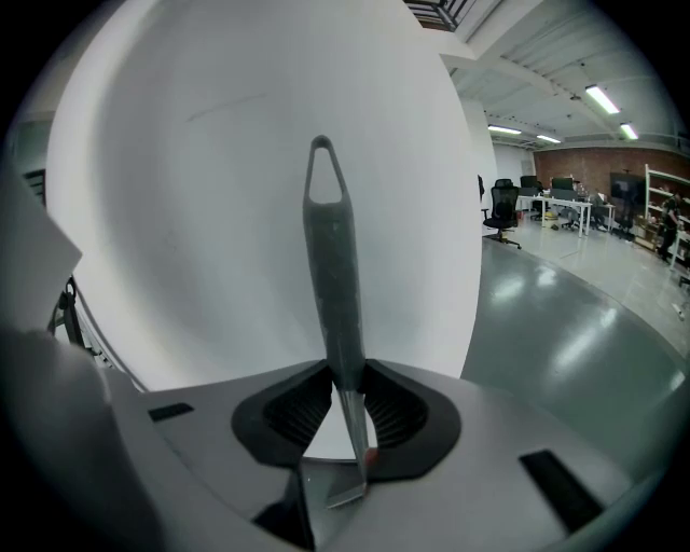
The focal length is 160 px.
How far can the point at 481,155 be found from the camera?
2139mm
